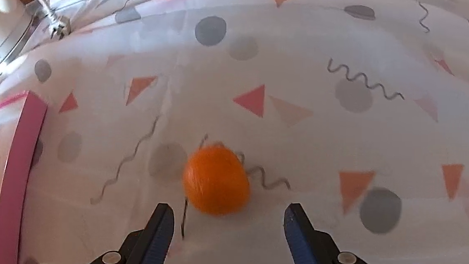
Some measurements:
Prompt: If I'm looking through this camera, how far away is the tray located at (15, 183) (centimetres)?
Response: Maybe 17.3 centimetres.

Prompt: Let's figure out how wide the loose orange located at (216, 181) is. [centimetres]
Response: Just about 3.8 centimetres.

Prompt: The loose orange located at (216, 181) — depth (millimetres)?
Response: The loose orange located at (216, 181) sits about 132 millimetres away.

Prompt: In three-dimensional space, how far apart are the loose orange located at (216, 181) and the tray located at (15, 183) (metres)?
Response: Just about 0.197 metres.

